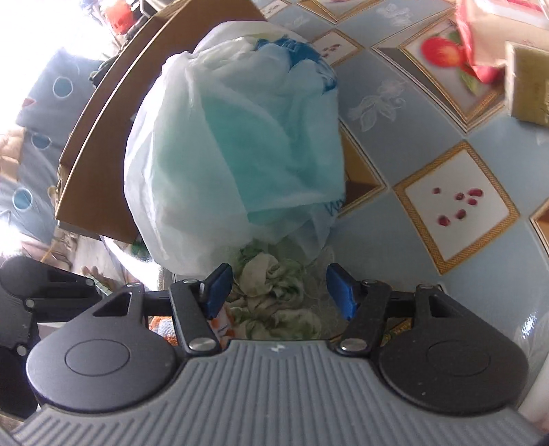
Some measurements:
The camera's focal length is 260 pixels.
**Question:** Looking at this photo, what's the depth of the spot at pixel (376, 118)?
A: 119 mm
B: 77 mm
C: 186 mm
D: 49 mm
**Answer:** C

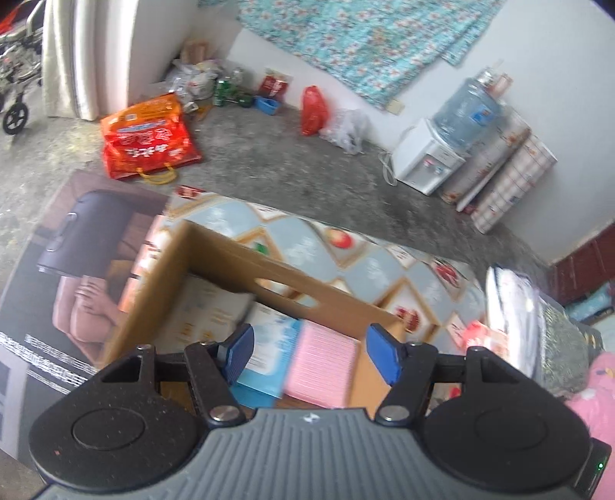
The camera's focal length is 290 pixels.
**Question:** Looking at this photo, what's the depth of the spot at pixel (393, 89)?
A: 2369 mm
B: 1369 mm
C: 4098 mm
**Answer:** B

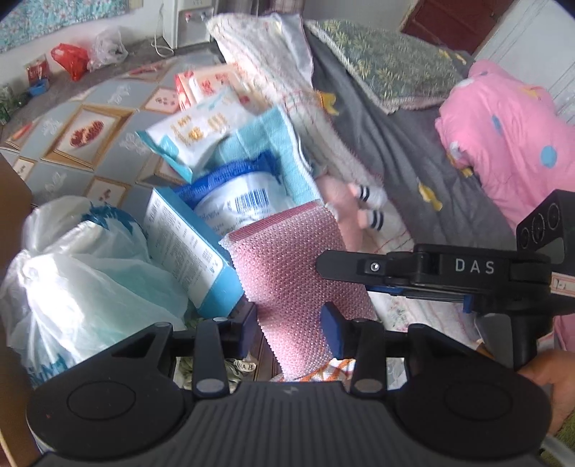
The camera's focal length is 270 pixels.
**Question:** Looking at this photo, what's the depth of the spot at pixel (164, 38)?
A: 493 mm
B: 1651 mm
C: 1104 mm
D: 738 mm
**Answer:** C

